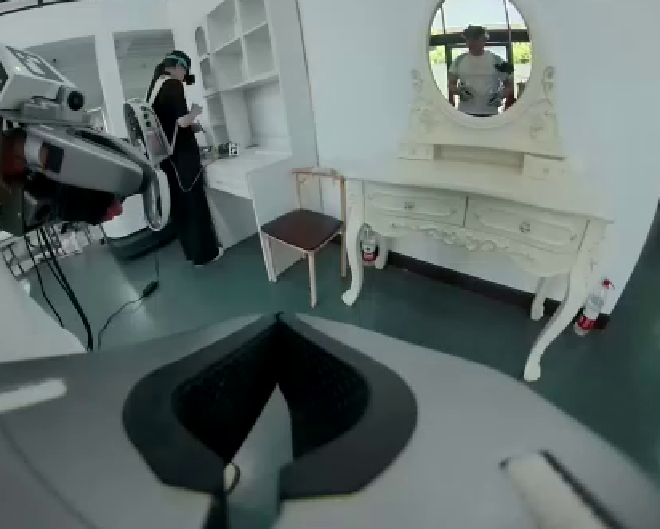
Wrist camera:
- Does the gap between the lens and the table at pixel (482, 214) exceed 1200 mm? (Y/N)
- N
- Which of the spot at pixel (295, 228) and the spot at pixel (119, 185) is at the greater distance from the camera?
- That would be the spot at pixel (295, 228).
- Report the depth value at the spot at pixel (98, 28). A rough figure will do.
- Approximately 1010 mm.
